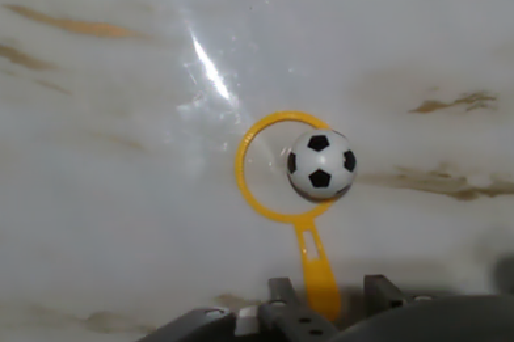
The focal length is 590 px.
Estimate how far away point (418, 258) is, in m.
0.317
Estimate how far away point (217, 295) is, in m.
0.317
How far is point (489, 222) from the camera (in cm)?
31.7
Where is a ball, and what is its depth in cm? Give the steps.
Pixel: (321, 159)
Endpoints: (287, 165), (355, 165)
Size in pixels = 355 − 287 = 68 px
Real size ≈ 3.3 cm
Depth = focal length × real size ÷ size in pixels = 590 × 3.3 ÷ 68 = 28.6 cm
